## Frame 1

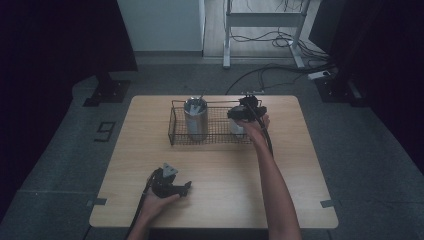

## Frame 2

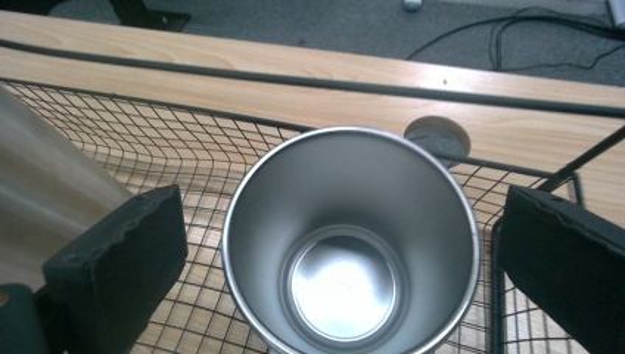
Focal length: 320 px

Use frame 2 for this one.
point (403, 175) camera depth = 13.3 cm
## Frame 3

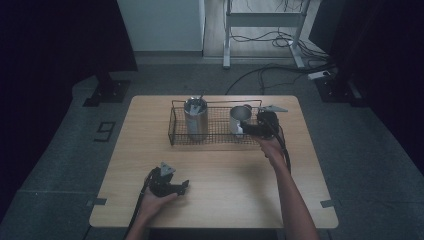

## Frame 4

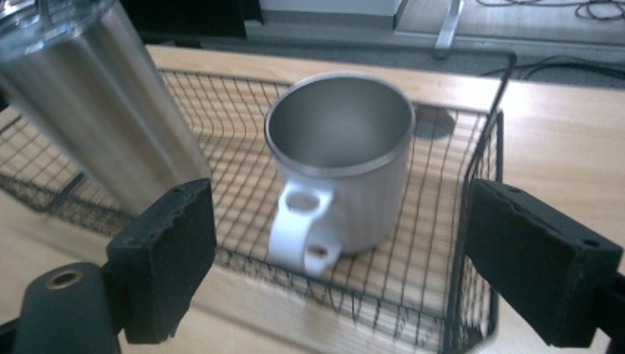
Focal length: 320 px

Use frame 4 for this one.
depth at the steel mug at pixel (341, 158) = 24.3 cm
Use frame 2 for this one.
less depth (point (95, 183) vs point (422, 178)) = Point (422, 178)
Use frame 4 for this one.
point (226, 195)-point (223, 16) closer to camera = Point (226, 195)
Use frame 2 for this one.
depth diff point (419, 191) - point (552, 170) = -9.7 cm
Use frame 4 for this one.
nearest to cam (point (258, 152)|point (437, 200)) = Point (437, 200)
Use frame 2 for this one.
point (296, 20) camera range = 136.3 cm
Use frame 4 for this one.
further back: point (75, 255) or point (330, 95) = Point (75, 255)
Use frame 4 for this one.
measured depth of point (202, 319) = 22.5 cm
